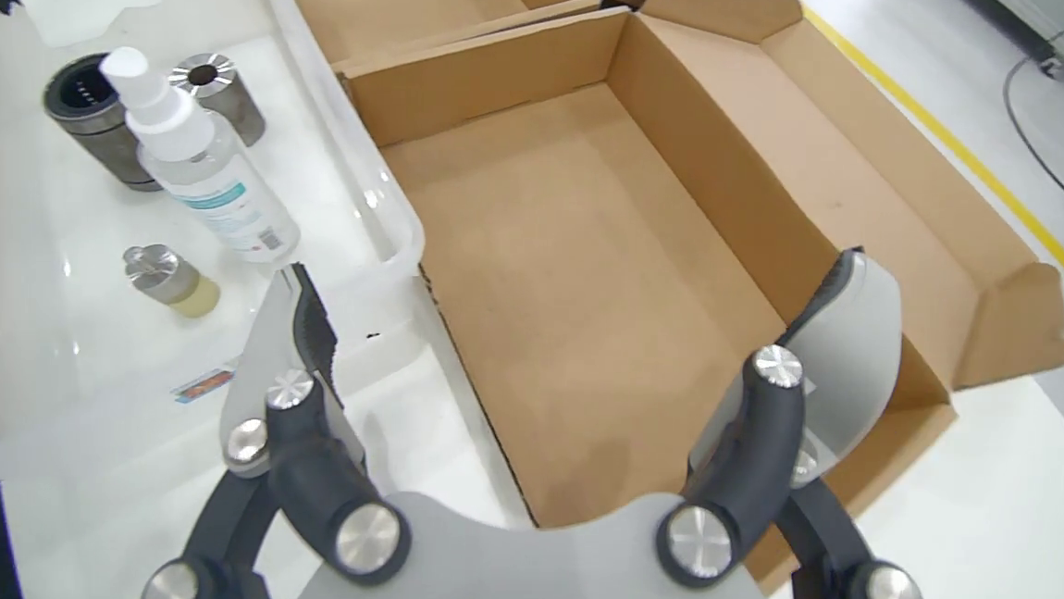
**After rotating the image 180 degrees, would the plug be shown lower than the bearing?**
No

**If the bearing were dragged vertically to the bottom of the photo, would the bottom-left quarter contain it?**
Yes

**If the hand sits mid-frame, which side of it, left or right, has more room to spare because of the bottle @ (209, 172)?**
Right

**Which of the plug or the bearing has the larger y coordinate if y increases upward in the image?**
The bearing

